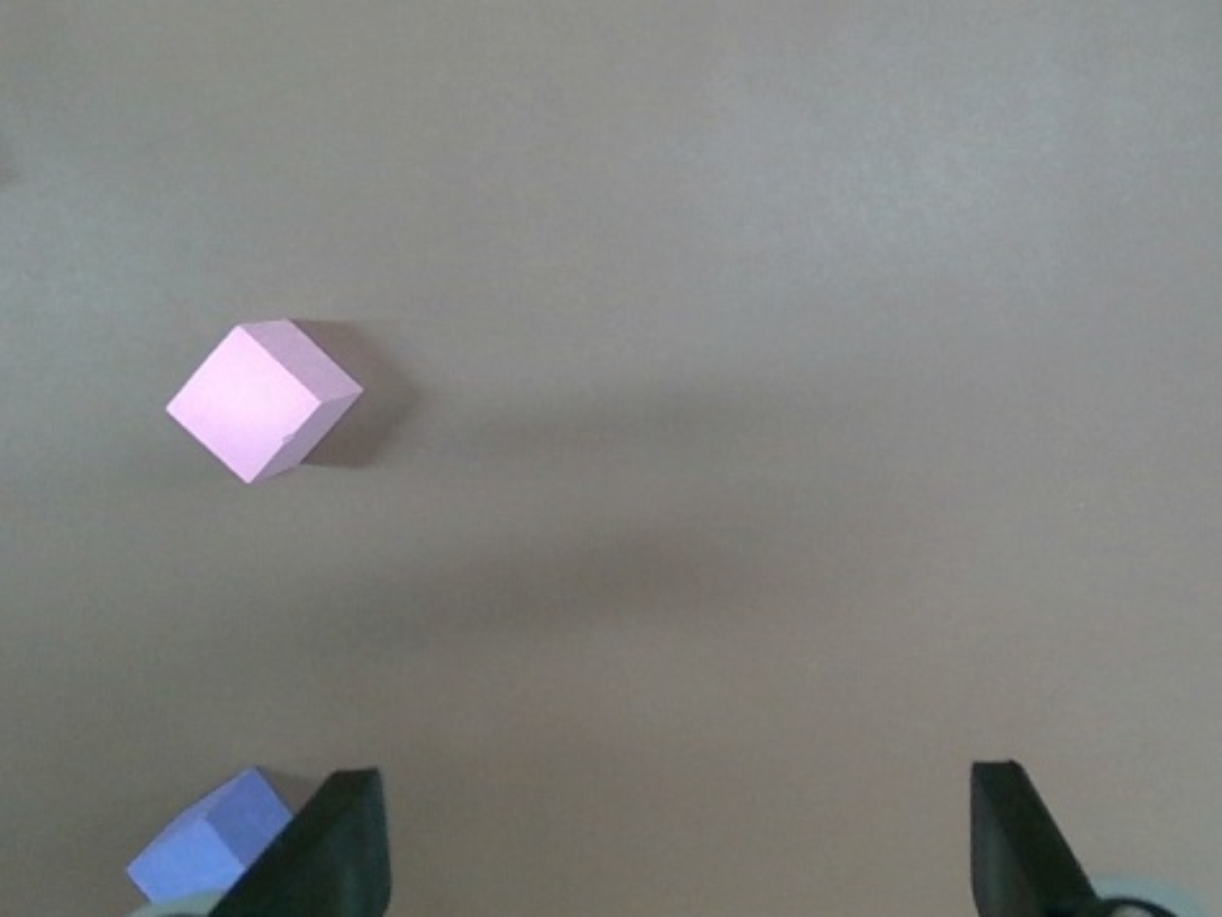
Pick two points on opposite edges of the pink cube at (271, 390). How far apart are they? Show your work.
True span ~ 7.8 cm
Edges: (214, 454), (312, 345)
Span in the image = sqrt((312 - 214)**2 + (454 - 345)**2) = 147 px
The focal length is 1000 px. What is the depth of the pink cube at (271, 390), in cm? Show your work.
Depth = focal length * true span / span in the image = 1000 * 7.8 / 147 = 53.1 cm
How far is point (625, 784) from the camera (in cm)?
62.3
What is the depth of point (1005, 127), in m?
0.561
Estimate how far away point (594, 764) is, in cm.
62.1
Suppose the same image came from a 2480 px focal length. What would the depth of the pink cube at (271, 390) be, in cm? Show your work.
Depth = focal length * true span / span in the image = 2480 * 7.8 / 147 = 131.6 cm
